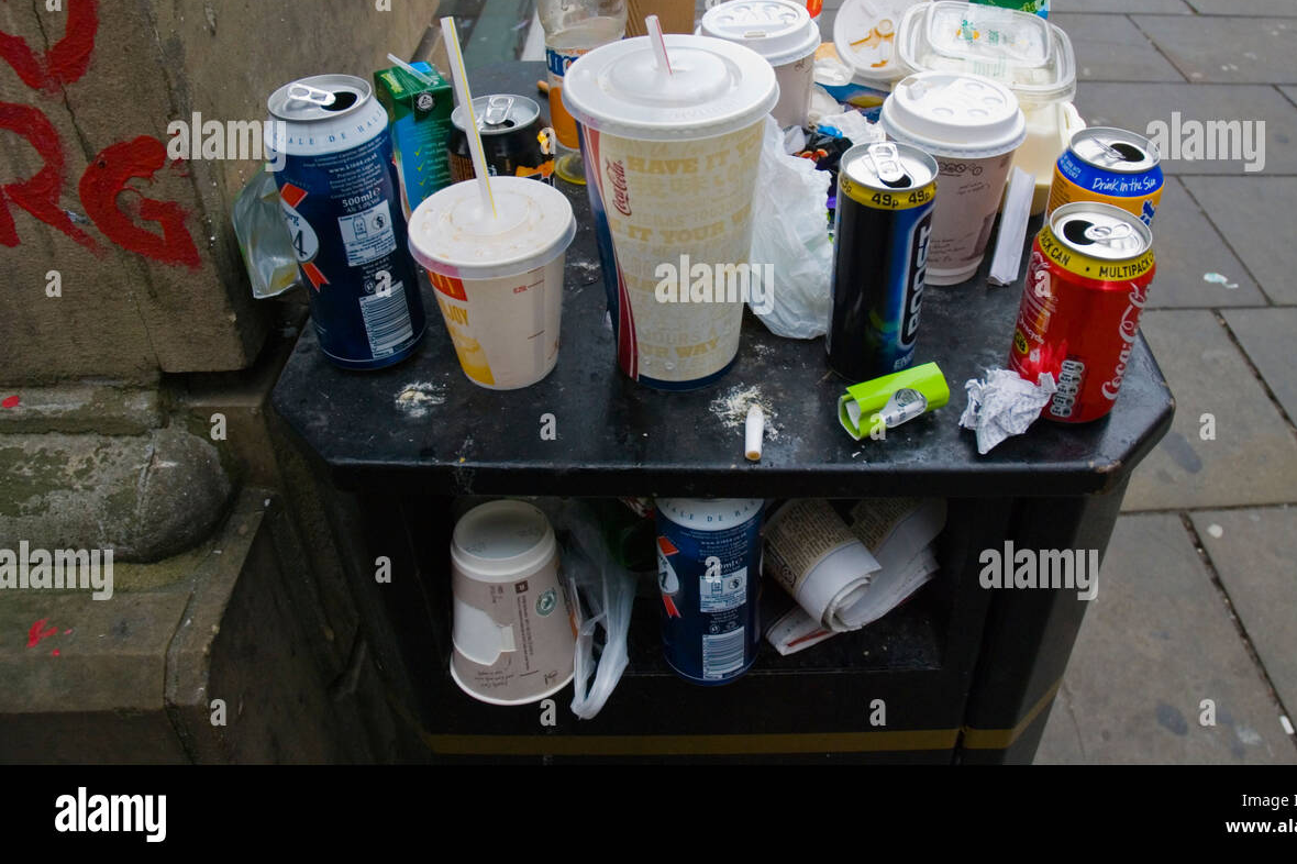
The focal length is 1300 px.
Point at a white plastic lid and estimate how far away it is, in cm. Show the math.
Location: (671, 95)
Endpoints: (562, 89), (776, 87)
Span in pixels = √((776 − 562)² + (89 − 87)²) = 214 px
Real span ≈ 10.9 cm
Depth = focal length × real span ÷ span in pixels = 1300 × 10.9 ÷ 214 = 66.2 cm
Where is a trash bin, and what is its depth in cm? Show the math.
Location: (687, 449)
Endpoints: (323, 484), (1101, 549)
Span in pixels = √((1101 − 323)² + (549 − 484)²) = 781 px
Real span ≈ 45.1 cm
Depth = focal length × real span ÷ span in pixels = 1300 × 45.1 ÷ 781 = 75.1 cm
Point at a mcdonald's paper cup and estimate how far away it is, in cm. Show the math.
Location: (672, 197)
Endpoints: (669, 36), (677, 388)
Span in pixels = √((677 − 669)² + (388 − 36)²) = 352 px
Real span ≈ 18.1 cm
Depth = focal length × real span ÷ span in pixels = 1300 × 18.1 ÷ 352 = 66.8 cm
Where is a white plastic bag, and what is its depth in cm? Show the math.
Location: (789, 241)
Endpoints: (769, 118), (798, 338)
Span in pixels = √((798 − 769)² + (338 − 118)²) = 222 px
Real span ≈ 13.1 cm
Depth = focal length × real span ÷ span in pixels = 1300 × 13.1 ÷ 222 = 76.7 cm
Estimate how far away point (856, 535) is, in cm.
82.9
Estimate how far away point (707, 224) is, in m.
0.672
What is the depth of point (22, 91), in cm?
68.2
